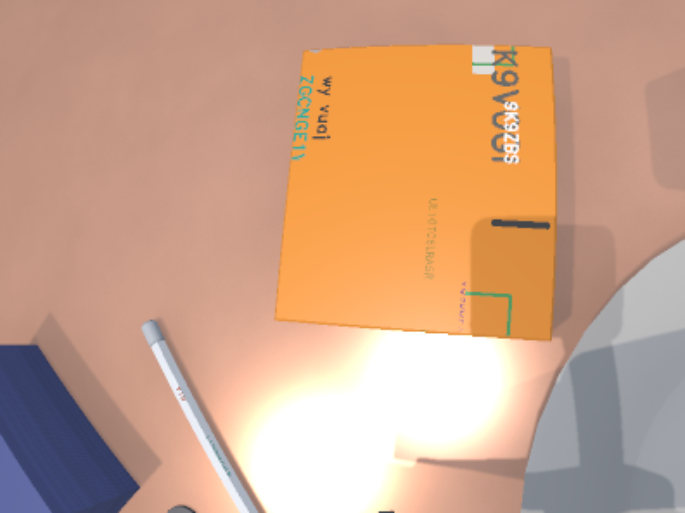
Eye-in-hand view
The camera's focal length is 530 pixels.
Tell me which of the pencil near [203, 430] and pixel [538, 275] sits nearer to the lens. -> Pixel [538, 275] is in front.
At what distance from the camera does the block near [25, 449] appear? -> About 17.1 cm.
From where this photo was taken, how far away is the box near [422, 190]? -> Depth: 16.6 cm.
